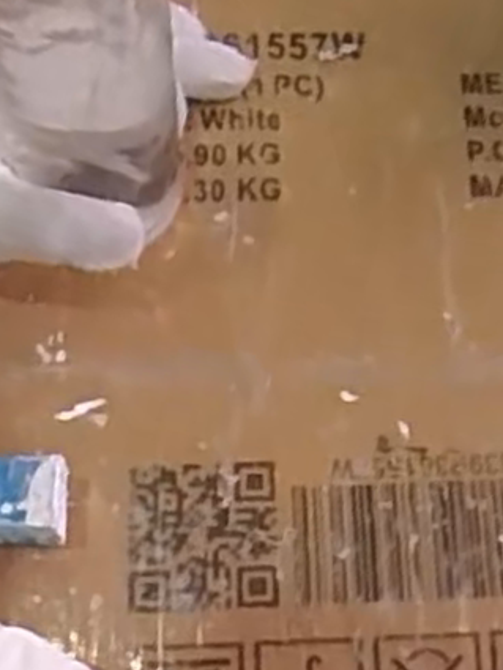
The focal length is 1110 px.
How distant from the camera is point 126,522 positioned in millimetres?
382

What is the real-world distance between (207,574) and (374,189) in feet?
0.516

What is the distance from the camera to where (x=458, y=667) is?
1.178 ft

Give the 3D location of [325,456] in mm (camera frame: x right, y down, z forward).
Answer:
(26, 43, 388)

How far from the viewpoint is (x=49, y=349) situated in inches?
15.91

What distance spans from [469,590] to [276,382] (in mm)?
99

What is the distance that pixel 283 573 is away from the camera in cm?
37.3

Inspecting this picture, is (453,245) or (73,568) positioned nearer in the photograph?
(73,568)

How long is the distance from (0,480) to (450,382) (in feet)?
0.517

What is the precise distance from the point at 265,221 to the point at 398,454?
0.102 m

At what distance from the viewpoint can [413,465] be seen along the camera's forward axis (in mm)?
386

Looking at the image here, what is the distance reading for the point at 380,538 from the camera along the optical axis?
37.7 centimetres

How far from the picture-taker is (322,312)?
1.330 feet

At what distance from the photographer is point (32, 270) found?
415mm

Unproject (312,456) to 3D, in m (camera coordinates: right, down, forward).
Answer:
(0.022, 0.043, 0.388)

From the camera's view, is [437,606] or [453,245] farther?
[453,245]

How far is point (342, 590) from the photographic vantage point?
370 mm

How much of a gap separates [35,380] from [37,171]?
0.074 meters

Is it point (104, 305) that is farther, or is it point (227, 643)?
point (104, 305)

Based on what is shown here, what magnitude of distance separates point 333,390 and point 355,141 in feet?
0.330

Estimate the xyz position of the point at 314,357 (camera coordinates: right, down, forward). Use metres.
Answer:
(0.023, 0.008, 0.400)
